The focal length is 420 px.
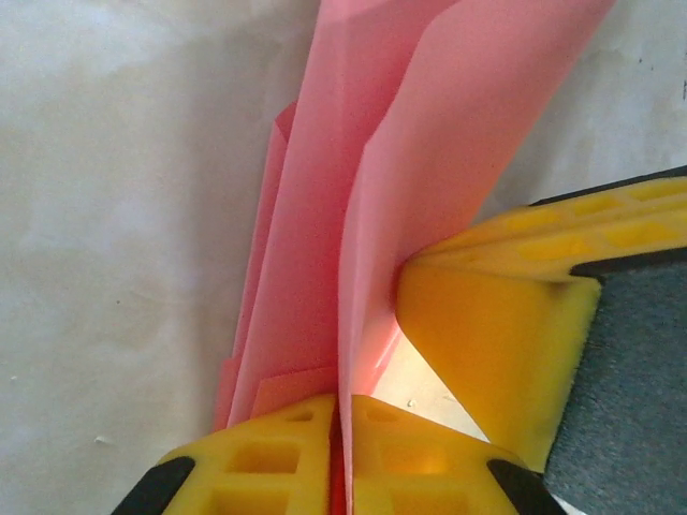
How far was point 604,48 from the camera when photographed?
12.3 cm

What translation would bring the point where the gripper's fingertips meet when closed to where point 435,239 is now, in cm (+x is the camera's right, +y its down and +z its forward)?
(2.1, -3.9, 0.1)

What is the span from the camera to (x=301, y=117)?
0.252ft

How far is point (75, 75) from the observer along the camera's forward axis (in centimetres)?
6.1

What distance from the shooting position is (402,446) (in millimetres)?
71

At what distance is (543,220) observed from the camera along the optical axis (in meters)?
0.089

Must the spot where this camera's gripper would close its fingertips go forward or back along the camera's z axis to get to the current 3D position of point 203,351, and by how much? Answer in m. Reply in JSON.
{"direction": "back", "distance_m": 0.017}

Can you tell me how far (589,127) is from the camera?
0.413 ft

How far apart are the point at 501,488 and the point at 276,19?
0.270ft

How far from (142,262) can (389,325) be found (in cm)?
5.2

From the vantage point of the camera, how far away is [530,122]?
11.0 centimetres

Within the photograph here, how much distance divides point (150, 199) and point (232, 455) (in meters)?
0.043

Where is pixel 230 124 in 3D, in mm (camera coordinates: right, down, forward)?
(-18, -24, 73)

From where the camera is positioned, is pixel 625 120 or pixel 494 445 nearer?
pixel 494 445

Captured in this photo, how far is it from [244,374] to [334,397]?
2.0 centimetres

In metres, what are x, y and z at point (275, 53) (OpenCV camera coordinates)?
(-0.011, -0.037, 0.075)

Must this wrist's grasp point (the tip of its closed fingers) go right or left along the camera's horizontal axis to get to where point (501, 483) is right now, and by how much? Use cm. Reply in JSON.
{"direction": "right", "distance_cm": 2.2}

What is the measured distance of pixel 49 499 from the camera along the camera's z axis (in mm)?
68

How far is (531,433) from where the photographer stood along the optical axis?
6.3 cm

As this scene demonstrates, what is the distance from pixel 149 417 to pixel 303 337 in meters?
0.031

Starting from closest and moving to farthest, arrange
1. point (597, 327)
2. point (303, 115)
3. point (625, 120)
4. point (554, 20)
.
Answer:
1. point (597, 327)
2. point (303, 115)
3. point (554, 20)
4. point (625, 120)

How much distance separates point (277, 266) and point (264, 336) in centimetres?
1.4

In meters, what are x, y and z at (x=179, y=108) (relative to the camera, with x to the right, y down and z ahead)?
(-0.026, -0.025, 0.069)

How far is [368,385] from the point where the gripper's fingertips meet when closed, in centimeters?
0.9

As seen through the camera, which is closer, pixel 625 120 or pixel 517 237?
pixel 517 237

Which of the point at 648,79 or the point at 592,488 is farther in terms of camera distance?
the point at 648,79

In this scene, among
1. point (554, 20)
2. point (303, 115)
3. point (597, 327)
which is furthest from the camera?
point (554, 20)
